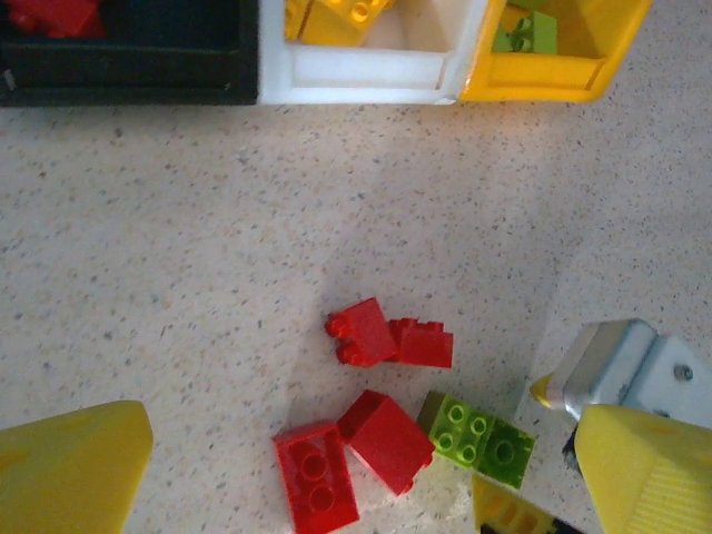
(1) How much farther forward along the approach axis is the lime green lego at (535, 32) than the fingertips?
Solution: That'd be 26.2 centimetres.
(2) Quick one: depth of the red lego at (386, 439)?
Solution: 21.4 centimetres or so.
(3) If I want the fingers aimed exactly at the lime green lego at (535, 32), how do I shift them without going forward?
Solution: Approximately 11.4 centimetres to the right and 8.2 centimetres up.
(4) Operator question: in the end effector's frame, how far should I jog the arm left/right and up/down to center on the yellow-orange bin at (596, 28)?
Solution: The in-plane displacement from the gripper axis to the yellow-orange bin at (596, 28) amounts to 15.8 centimetres to the right and 8.5 centimetres up.
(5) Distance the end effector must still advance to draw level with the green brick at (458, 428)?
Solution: The green brick at (458, 428): 10.8 centimetres.
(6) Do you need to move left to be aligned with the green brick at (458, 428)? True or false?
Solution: false
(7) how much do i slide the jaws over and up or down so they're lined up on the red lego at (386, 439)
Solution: Go 1.2 centimetres to the right and 10.1 centimetres down.
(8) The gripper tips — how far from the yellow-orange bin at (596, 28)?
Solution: I'd put it at 32.3 centimetres.
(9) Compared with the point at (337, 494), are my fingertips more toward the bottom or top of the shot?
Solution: The fingertips are nearer the top of the shot than the point at (337, 494).
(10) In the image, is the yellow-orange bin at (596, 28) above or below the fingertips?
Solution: The yellow-orange bin at (596, 28) appears above the fingertips in the image.
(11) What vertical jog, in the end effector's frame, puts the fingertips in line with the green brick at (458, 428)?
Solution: That's 11.8 centimetres down, gripper frame.
